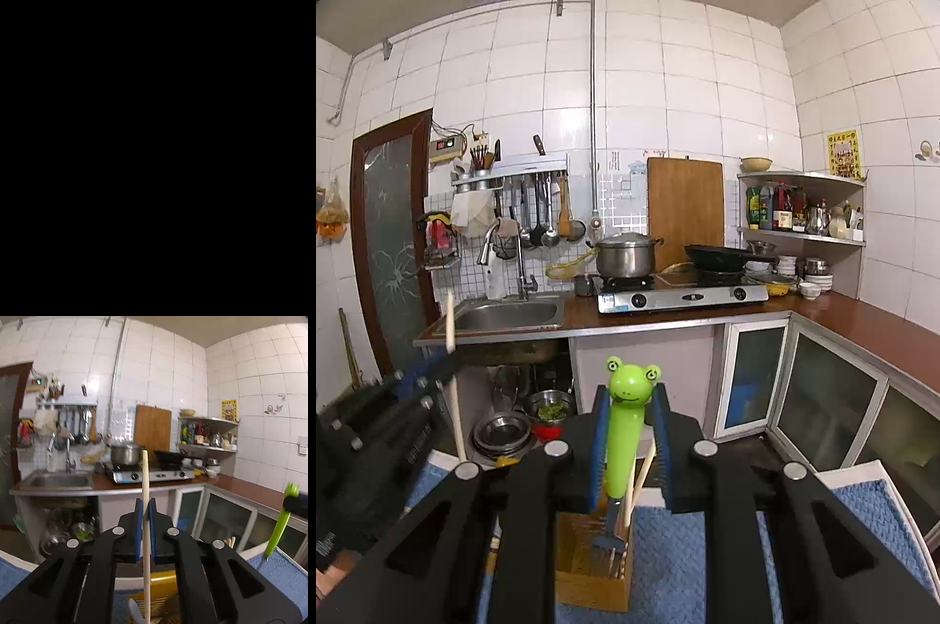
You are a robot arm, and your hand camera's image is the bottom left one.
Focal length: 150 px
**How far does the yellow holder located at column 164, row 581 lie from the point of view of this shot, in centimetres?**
The camera is 14.9 centimetres from the yellow holder located at column 164, row 581.

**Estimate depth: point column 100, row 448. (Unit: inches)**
The camera is 51.8 inches from point column 100, row 448.

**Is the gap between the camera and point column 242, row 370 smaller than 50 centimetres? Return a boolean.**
false

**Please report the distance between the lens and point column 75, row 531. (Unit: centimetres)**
It's roughly 98.3 centimetres from the lens.

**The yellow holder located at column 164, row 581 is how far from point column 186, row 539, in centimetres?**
roughly 13.0 centimetres

